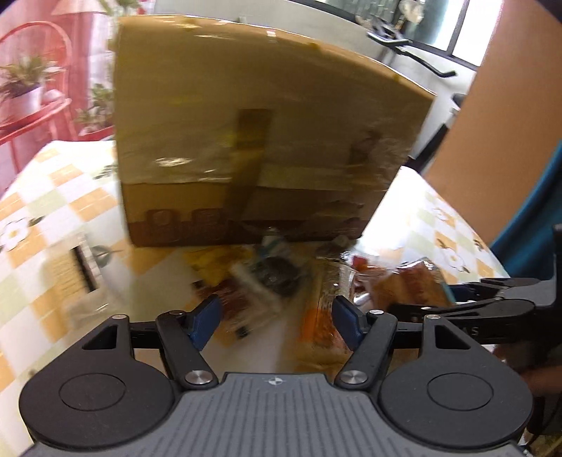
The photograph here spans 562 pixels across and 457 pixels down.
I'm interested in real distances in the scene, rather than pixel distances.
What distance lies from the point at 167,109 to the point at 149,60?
41 mm

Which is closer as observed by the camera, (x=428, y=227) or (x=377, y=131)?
(x=377, y=131)

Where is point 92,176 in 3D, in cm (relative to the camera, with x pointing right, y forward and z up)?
(-26.0, 28.9, 8.5)

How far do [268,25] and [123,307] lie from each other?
163.8cm

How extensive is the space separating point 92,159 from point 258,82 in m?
0.315

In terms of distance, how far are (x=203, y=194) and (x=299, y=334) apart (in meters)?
0.148

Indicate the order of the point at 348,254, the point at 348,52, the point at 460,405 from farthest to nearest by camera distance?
the point at 348,254, the point at 348,52, the point at 460,405

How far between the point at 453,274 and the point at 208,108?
0.385 m

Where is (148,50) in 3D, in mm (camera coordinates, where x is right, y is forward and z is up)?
(-87, 124, 125)

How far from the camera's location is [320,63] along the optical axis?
0.166 meters

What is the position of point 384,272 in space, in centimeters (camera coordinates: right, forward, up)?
(9.7, 22.6, -3.1)

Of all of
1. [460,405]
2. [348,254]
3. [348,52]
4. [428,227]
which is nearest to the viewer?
[460,405]

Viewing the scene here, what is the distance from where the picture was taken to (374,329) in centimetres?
8.5

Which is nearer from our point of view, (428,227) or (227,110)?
(227,110)

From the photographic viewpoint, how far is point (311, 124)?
20.5 centimetres

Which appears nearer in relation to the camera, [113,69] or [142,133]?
[113,69]

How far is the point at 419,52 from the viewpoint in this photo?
1128mm

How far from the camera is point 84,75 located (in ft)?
2.161

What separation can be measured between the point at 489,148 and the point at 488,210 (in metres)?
0.154

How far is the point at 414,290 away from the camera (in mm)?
204

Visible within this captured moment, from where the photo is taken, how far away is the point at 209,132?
18.5cm

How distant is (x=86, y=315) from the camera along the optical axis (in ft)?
0.542

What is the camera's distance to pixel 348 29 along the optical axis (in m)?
1.247
